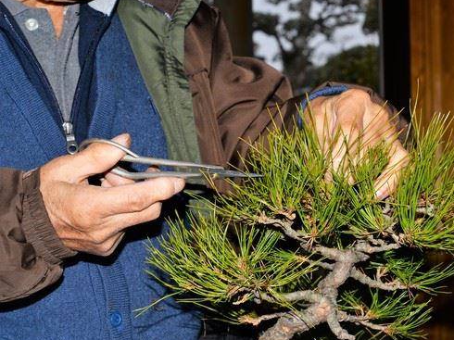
- How much does the scissors at (x=167, y=162) measure along its longest side (meters)?
- 0.185 m.
- Need depth of the scissors at (x=167, y=162) from the camera. In meters, please.
- 1.161 m.
